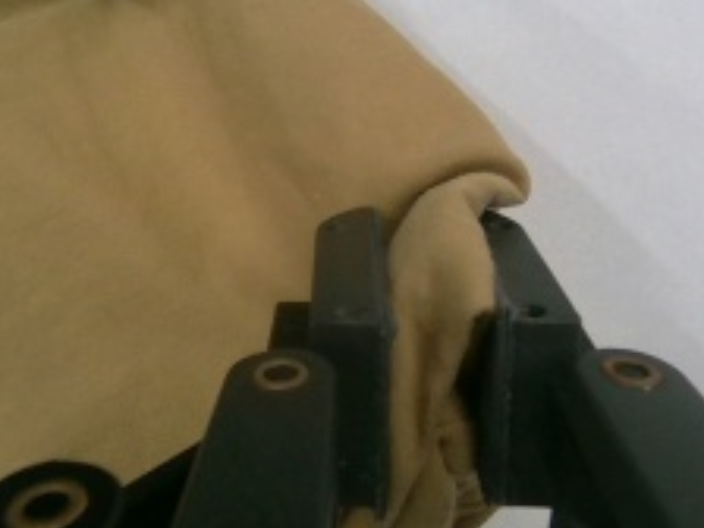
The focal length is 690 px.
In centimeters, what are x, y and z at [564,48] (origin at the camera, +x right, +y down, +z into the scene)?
(5.3, -5.4, 16.7)

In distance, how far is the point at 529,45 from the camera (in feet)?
0.554

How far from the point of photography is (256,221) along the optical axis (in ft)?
0.382

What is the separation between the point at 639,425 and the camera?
6.1cm

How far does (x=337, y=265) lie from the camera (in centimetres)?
8.4

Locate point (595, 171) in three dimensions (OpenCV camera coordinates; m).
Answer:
(0.055, -0.021, 0.153)

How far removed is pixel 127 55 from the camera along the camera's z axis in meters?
0.145

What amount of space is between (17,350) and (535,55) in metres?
0.132

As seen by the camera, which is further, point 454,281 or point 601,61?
point 601,61

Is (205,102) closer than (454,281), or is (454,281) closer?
(454,281)

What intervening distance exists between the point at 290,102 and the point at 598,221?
3.02 inches

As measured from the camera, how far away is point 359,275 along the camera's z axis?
0.266ft

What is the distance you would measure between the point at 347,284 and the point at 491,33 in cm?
11.6

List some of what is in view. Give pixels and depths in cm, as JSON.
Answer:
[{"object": "cloth", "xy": [1, 240], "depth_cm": 12.6}]

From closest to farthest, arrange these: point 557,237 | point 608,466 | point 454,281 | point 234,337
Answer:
point 608,466 < point 454,281 < point 234,337 < point 557,237

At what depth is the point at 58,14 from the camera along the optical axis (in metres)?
0.157

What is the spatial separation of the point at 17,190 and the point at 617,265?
12.3 centimetres

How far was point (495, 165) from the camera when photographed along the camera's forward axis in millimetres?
98
